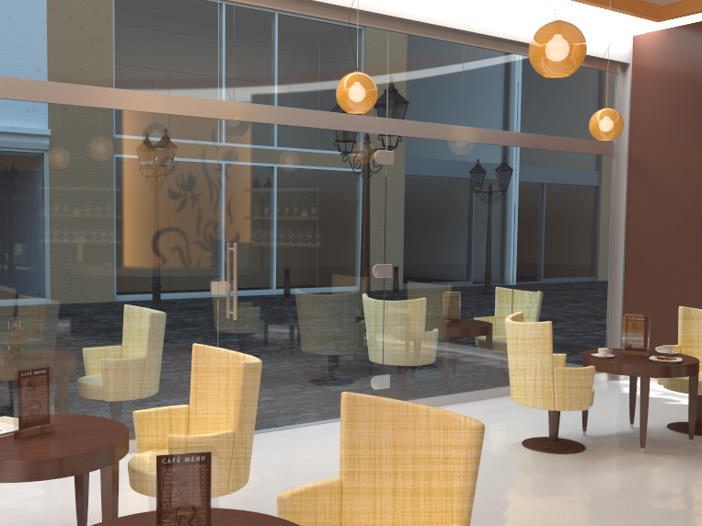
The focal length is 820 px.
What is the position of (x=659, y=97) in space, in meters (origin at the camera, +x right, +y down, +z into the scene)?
(3.26, -1.75, 8.77)

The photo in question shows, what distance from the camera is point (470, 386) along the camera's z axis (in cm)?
795

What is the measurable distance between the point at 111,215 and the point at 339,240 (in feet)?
6.53

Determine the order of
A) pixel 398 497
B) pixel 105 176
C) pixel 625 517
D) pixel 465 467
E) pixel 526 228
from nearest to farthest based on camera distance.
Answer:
pixel 465 467
pixel 398 497
pixel 625 517
pixel 105 176
pixel 526 228

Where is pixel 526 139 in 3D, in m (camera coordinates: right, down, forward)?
(1.75, -1.23, 8.23)

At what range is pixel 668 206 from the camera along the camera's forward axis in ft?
28.5

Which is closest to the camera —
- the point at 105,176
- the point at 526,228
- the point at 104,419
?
the point at 104,419

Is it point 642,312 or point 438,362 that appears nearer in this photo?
point 438,362

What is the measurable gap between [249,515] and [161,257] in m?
3.51

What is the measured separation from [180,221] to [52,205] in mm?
947

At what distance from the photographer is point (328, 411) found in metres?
6.98

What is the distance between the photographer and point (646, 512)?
16.0 ft

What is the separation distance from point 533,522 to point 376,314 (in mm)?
2872

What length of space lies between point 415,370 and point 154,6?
3840 mm

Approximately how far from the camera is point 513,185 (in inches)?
322

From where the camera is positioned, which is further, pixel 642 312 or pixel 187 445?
pixel 642 312

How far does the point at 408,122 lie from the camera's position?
734 cm

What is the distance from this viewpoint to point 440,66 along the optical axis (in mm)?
7539

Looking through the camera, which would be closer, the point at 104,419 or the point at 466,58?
the point at 104,419

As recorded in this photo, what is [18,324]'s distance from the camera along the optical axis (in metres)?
5.44

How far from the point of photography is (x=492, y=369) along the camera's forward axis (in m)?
8.12

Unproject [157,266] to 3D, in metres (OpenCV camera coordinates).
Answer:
(-1.43, 0.02, 6.01)

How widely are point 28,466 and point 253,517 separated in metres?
1.20
